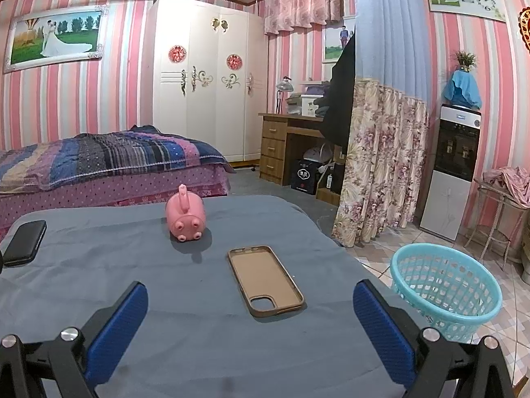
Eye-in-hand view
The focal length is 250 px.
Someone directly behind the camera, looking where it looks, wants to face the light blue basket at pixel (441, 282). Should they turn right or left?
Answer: right
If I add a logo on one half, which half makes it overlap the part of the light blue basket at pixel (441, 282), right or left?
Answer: right
